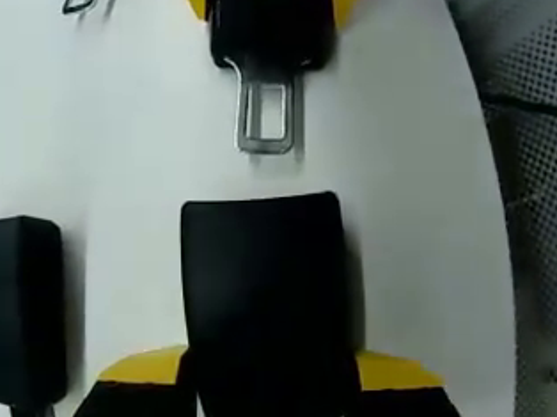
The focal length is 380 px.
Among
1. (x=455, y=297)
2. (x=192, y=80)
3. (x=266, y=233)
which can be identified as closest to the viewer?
(x=266, y=233)

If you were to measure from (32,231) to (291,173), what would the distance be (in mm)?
101

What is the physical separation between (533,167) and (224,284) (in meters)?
0.154

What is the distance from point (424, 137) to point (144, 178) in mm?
115

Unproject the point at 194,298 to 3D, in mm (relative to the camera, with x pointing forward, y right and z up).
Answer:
(105, -24, -27)

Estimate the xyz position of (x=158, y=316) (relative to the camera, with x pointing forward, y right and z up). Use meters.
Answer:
(0.130, -0.044, -0.041)

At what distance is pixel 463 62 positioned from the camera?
152 mm

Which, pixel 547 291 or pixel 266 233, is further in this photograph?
pixel 547 291

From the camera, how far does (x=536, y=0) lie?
0.424 feet

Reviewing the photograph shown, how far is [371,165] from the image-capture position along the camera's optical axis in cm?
14.2

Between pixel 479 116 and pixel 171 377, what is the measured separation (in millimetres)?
155

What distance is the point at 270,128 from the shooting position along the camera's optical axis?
0.477 feet

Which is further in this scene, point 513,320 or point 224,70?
point 224,70

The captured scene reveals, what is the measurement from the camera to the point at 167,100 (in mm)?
150

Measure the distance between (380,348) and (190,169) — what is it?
9.8 cm

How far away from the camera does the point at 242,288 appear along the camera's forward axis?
0.344ft

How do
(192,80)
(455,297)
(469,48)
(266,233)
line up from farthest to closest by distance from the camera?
(469,48), (192,80), (455,297), (266,233)

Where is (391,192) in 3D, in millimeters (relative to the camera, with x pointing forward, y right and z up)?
(139, 43, 6)

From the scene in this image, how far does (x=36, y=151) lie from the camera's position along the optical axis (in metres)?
0.146

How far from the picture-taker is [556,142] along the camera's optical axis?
138 mm

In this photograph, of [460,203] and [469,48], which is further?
[469,48]

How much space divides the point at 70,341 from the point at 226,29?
142mm

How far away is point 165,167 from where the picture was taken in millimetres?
143
